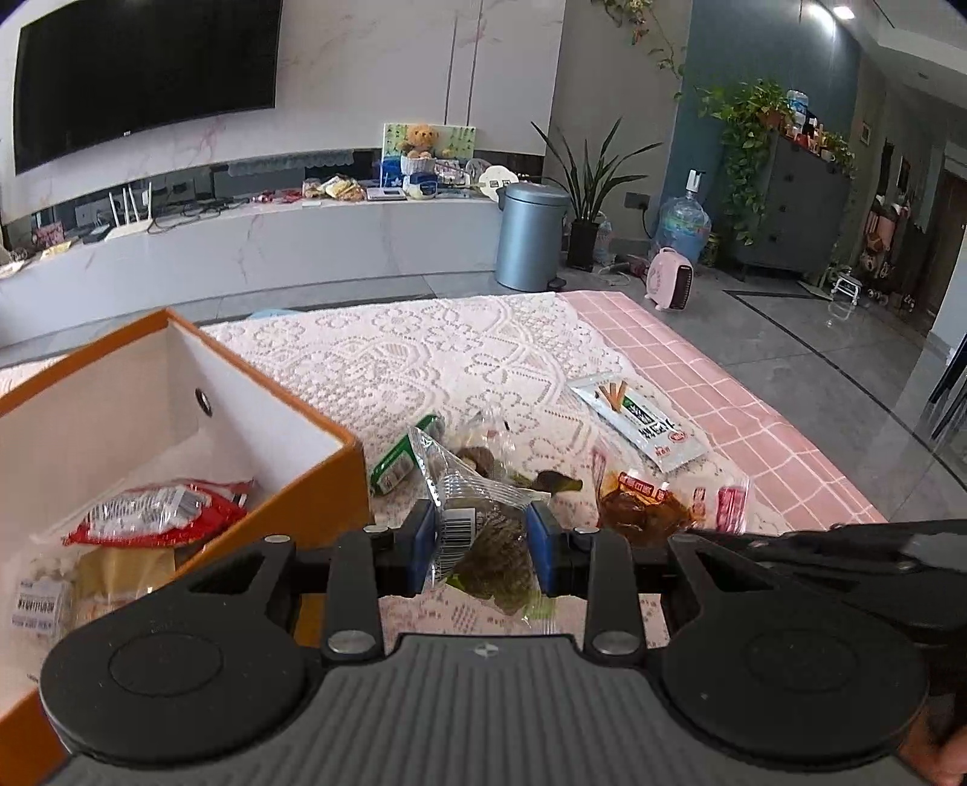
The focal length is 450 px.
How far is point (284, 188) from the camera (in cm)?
153.4
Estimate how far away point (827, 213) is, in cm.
226.1
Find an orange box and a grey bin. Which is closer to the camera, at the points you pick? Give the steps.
Orange box: pixel (339, 477), depth ≈ 16.9 cm
Grey bin: pixel (529, 236), depth ≈ 154.0 cm
Depths: 16.9 < 154.0
Closer: orange box
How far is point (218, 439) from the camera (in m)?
0.29
